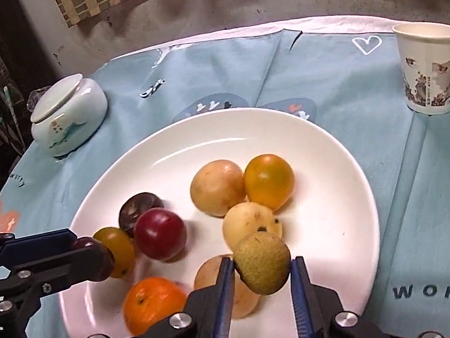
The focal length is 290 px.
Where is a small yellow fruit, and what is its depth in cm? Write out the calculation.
Pixel: (245, 218)
Endpoints: (222, 230), (274, 216)
Apparent size = sqrt((274 - 222)^2 + (230 - 216)^2) = 54 px
Actual size: about 3.5 cm
Depth = focal length * actual size / apparent size = 290 * 3.5 / 54 = 18.8 cm
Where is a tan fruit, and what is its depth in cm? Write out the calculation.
Pixel: (217, 186)
Endpoints: (195, 205), (240, 169)
Apparent size = sqrt((240 - 195)^2 + (205 - 169)^2) = 58 px
Actual size: about 4.4 cm
Depth = focal length * actual size / apparent size = 290 * 4.4 / 58 = 22.0 cm
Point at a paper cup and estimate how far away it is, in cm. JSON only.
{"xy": [429, 47], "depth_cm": 19.3}
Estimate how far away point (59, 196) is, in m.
0.295
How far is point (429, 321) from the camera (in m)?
0.144
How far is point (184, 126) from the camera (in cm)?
27.0
